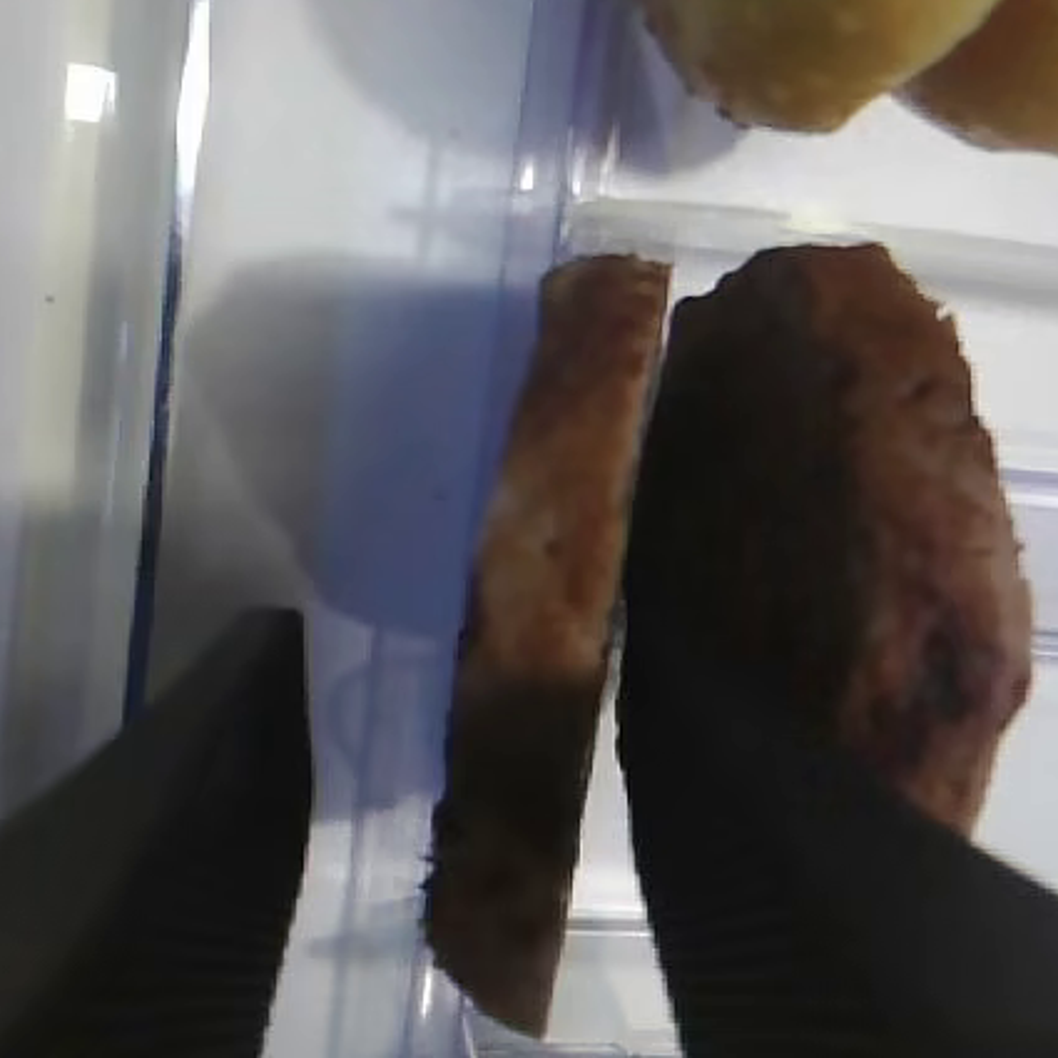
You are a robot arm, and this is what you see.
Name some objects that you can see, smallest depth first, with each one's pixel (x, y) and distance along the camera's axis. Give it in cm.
1. dark brown bread: [531, 665], 10.8 cm
2. dark brown bread: [822, 511], 12.5 cm

